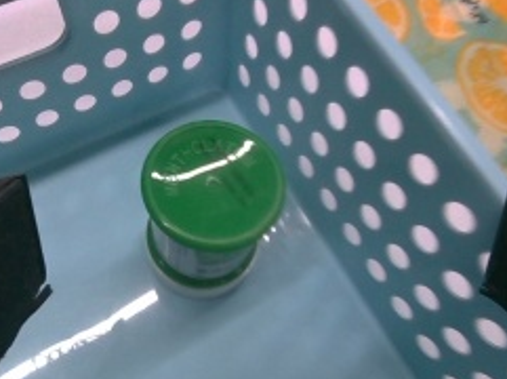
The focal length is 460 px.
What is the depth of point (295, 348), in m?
0.17
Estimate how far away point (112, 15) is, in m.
0.14
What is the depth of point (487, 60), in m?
0.21
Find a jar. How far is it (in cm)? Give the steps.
Pixel: (209, 209)
Edge pixels: (144, 164), (262, 237)
Apparent size = √((262 − 144)² + (237 − 164)²) = 139 px
Real size ≈ 3.8 cm
Distance from the camera = focal length × real size ÷ apparent size = 460 × 3.8 ÷ 139 = 12.6 cm
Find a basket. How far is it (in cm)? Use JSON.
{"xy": [377, 173], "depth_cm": 13.4}
